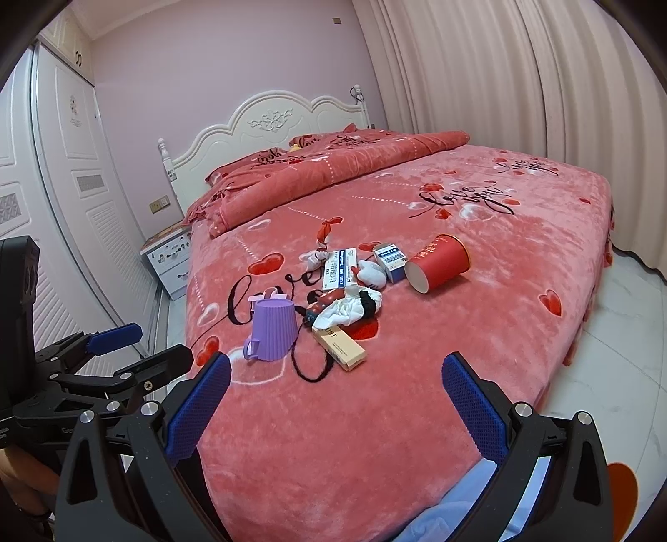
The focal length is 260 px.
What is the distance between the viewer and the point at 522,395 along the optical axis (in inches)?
8.57

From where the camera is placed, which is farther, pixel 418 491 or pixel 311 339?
pixel 311 339

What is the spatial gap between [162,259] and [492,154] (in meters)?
2.17

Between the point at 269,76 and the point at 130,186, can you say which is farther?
the point at 269,76

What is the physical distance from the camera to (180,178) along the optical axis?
1.65 meters

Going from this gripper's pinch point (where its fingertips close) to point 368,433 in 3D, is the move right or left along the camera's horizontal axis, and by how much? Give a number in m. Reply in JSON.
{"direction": "right", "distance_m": 0.033}

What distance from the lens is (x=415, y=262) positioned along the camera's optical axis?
33.0 cm

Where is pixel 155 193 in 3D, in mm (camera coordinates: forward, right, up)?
(1594, -1402, 709)

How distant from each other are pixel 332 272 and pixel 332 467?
305 mm

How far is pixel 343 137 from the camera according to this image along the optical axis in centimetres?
155.8

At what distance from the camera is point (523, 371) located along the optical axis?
0.761ft

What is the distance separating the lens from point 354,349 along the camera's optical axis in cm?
28.5

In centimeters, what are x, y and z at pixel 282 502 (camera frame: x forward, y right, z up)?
(17.1, -4.7, -20.4)

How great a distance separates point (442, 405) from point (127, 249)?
1.85 meters

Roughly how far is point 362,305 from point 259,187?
0.78 metres

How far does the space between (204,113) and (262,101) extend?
0.48 m

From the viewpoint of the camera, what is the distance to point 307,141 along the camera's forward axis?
1902 millimetres

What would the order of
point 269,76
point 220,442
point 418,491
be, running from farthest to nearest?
point 269,76
point 220,442
point 418,491

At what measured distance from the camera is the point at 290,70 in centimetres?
163.7

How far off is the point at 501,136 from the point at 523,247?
5.206 ft

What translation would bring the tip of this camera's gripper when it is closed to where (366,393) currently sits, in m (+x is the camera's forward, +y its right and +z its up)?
(0.120, 0.034, -0.078)

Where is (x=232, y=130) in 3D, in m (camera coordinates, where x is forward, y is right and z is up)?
(1.686, -0.800, 1.216)

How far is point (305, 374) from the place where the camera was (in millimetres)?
287

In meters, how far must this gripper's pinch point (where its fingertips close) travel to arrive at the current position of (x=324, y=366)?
0.17

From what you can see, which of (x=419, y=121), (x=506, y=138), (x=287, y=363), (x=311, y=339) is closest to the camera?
(x=287, y=363)

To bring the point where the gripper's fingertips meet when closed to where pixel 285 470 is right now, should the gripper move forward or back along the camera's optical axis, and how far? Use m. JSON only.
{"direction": "forward", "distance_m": 0.066}
